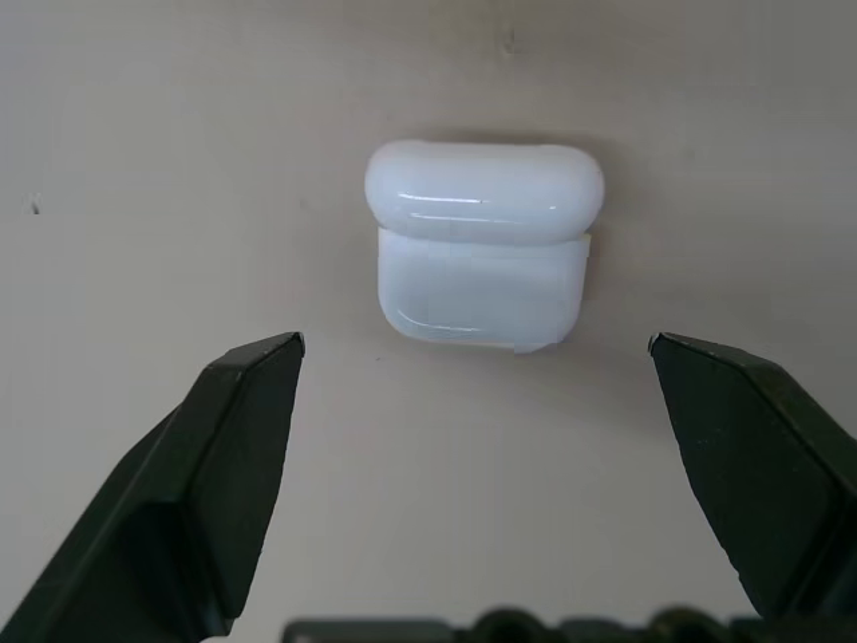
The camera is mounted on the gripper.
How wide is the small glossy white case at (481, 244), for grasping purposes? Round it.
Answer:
5 centimetres.
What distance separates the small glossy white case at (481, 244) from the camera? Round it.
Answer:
11 centimetres.
